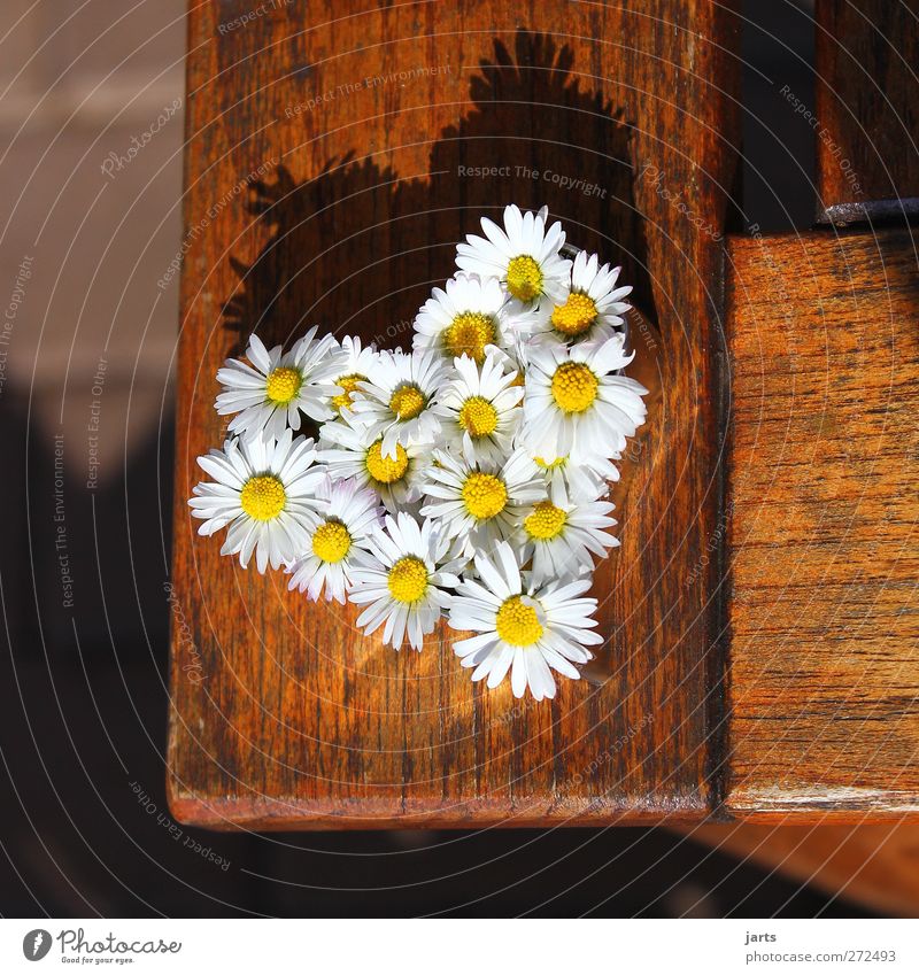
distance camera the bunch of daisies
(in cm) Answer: 21.9 cm.
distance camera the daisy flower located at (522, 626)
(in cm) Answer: 22.6 cm.
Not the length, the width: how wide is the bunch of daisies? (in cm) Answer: 7.2 cm.
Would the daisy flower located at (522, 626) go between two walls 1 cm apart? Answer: No.
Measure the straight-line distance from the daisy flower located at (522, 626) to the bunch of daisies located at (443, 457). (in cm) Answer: 3.0 cm.
